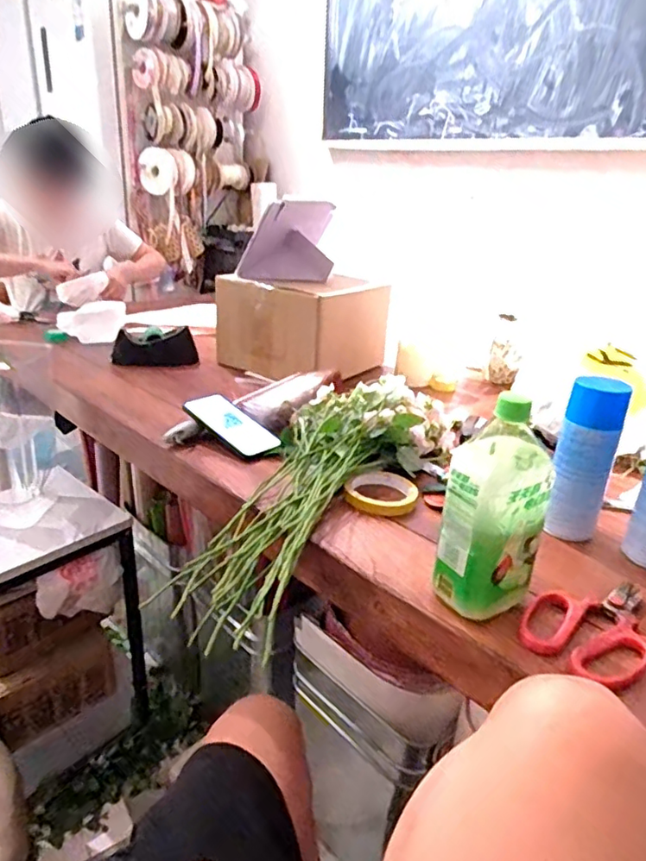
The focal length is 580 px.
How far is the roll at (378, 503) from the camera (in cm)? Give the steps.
Edge pixels: (344, 488), (418, 498)
Real span ≈ 10.1 cm
Span in pixels = √((418 - 344)² + (498 - 488)²) = 75 px
Distance = focal length · real span / span in pixels = 580 · 10.1 / 75 = 78.1 cm
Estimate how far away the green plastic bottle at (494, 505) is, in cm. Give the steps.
Edge pixels: (518, 395), (470, 620)
Real span ≈ 22.2 cm
Span in pixels = √((518 - 470)² + (620 - 395)²) = 230 px
Distance = focal length · real span / span in pixels = 580 · 22.2 / 230 = 56.0 cm
